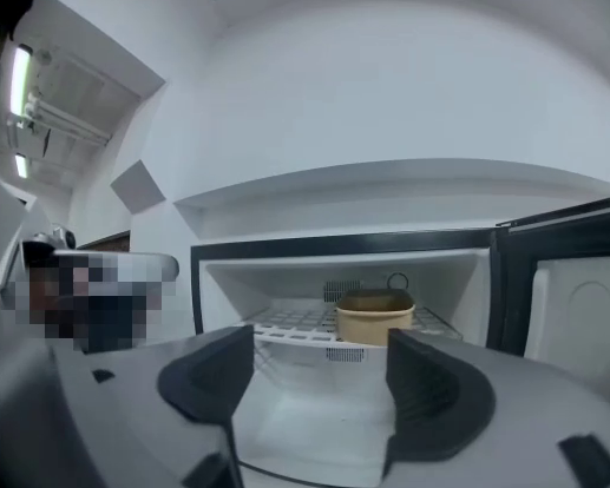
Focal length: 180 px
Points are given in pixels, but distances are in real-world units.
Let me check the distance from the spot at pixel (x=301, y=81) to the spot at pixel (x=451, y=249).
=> 79.3 centimetres
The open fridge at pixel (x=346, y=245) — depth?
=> 21.0 centimetres
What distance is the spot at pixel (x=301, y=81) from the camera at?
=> 57.2 centimetres
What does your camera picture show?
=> It shows my gripper's two dark-tipped fingers in front of an open fridge with a tan container on its shelf.
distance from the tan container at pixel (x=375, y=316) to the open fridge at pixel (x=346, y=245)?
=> 9.1 centimetres
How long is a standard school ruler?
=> About 30 centimetres, or 12 inches.
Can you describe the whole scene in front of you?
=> My gripper is pointed at an open white compartment with a dark frame, set below a plain white wall. Inside, a tan container sits on a white wire-style shelf, and the door is swung open on the right. On the left, there are ceiling lights in the background and a pixelated area.
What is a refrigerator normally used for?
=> It is used to keep food and drinks cold so they stay fresh.
